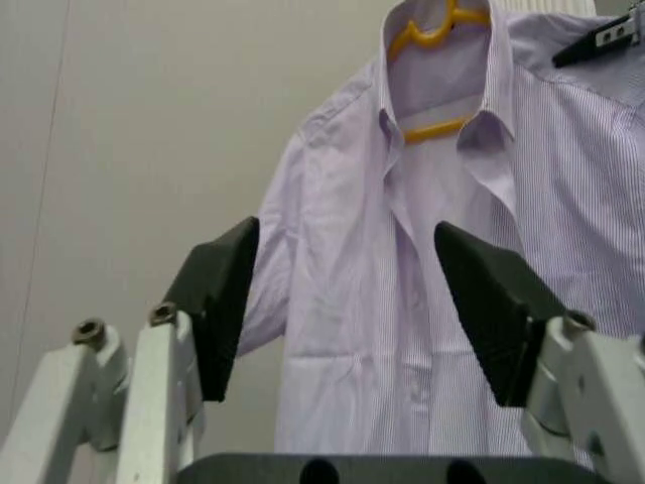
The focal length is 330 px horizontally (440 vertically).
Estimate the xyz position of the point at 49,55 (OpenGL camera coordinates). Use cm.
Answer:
(-45.5, 23.6, -54.2)

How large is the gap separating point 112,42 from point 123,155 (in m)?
0.165

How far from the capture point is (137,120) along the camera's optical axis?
624 millimetres

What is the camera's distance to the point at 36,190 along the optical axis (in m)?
0.505

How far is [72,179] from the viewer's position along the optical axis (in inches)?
21.21

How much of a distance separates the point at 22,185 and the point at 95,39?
236 mm

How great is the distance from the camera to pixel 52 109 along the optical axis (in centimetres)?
53.5

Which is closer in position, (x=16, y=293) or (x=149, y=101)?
(x=16, y=293)

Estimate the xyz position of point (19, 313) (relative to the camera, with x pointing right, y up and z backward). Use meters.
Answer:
(-0.440, -0.076, -0.471)

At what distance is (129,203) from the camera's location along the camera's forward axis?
59.4 centimetres

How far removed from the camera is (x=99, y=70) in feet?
1.935

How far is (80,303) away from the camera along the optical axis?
0.518 meters

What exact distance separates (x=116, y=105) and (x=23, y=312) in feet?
0.994

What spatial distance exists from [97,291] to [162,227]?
0.140 m

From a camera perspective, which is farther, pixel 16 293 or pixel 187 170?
pixel 187 170

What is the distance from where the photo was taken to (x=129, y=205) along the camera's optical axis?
1.948ft

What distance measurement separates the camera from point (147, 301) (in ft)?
1.922

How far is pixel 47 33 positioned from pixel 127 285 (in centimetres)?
34.2

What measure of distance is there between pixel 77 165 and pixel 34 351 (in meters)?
0.229

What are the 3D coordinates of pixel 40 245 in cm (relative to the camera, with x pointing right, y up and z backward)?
(-43.2, -0.2, -49.8)
